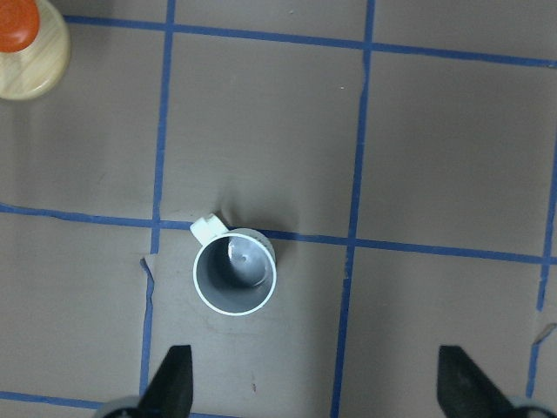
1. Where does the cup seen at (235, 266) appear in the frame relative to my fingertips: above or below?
above
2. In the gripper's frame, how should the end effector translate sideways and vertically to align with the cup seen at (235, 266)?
left: 0.071 m, down: 0.048 m
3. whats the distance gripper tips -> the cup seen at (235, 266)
0.341 m
